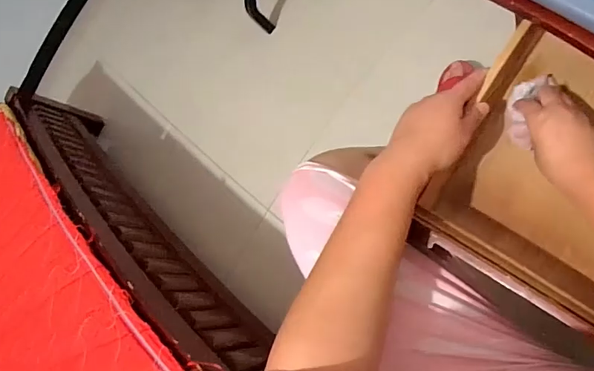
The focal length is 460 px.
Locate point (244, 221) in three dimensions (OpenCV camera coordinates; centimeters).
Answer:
(-12.0, 7.5, 102.8)

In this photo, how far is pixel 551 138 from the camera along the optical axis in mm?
379

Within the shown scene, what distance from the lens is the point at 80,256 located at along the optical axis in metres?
0.774

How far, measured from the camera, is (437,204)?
49.5cm

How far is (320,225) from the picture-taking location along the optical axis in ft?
1.574

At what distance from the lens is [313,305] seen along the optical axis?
14.33 inches

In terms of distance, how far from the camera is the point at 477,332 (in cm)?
41.4

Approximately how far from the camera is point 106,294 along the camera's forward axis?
0.716m

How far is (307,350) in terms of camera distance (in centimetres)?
34.7

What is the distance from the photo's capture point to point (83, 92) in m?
1.448

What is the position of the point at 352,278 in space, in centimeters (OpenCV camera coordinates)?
(4.4, 7.5, 36.1)
